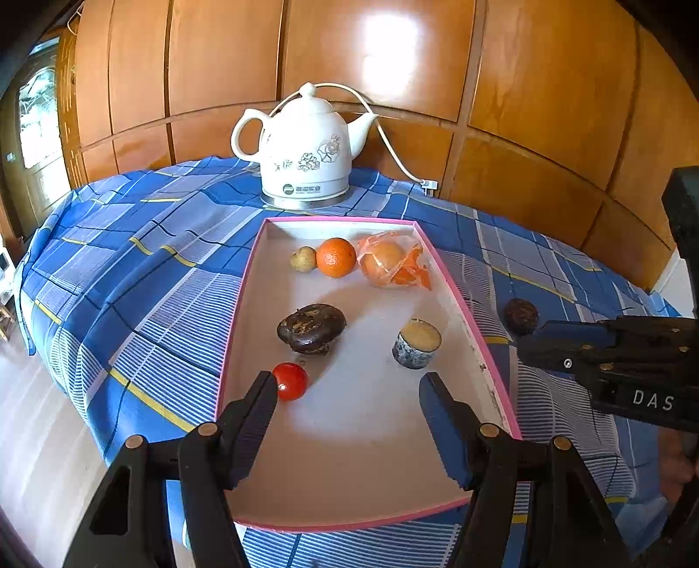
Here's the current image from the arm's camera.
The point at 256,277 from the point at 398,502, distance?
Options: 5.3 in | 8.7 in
8.7 in
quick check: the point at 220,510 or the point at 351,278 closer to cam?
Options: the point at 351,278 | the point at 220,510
the point at 220,510
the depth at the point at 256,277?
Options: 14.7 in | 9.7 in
9.7 in
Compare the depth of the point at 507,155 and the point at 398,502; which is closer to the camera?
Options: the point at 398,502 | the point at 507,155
the point at 398,502
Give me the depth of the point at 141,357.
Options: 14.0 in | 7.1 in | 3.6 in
7.1 in
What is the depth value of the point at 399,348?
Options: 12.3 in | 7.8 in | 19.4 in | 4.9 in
7.8 in
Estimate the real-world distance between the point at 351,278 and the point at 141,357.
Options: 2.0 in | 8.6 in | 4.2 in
8.6 in
